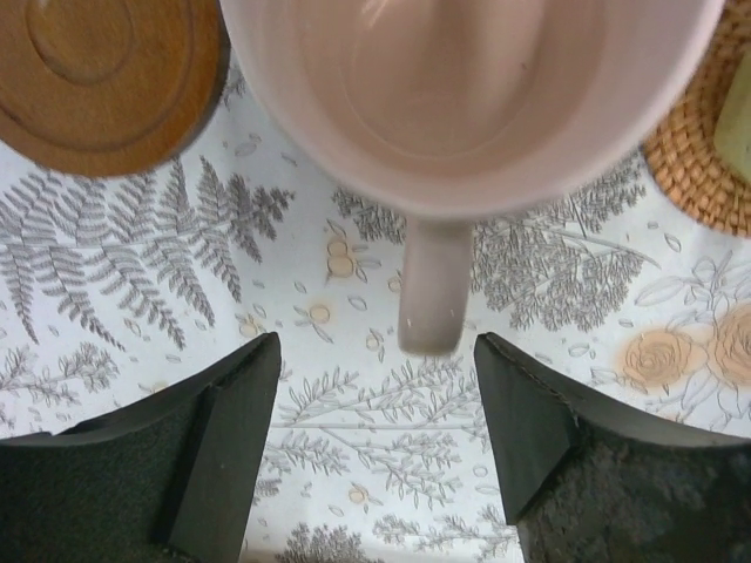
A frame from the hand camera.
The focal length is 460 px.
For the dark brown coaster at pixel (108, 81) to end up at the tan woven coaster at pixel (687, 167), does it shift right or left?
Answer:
right
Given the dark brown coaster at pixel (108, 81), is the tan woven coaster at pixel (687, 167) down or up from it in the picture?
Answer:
down
